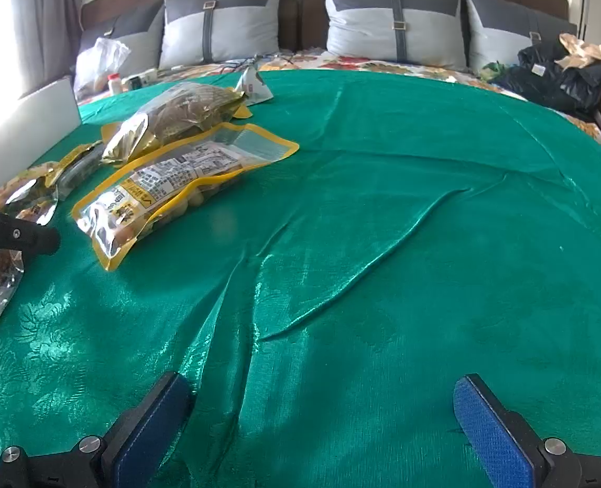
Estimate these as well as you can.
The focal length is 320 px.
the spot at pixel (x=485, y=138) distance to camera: 0.283 m
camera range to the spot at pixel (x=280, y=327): 0.128 m
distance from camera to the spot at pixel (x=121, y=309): 0.139 m
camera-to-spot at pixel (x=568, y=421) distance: 0.081 m
